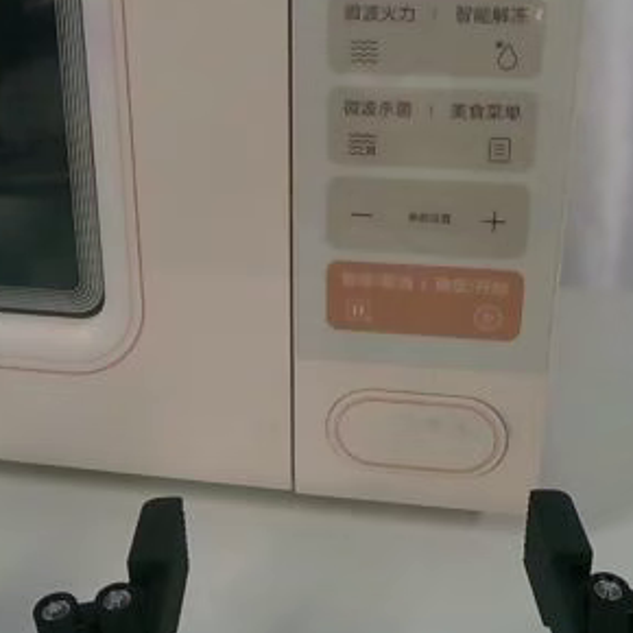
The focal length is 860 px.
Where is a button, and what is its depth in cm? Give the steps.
Pixel: (376, 426)
Edges: (327, 425), (508, 439)
Size in pixels = sqrt((508 - 327)**2 + (439 - 425)**2) = 182 px
Actual size ~ 5.8 cm
Distance from the camera = focal length * actual size / size in pixels = 860 * 5.8 / 182 = 27.4 cm
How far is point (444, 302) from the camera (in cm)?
25.9
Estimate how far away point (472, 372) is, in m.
0.266
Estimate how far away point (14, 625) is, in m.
0.253
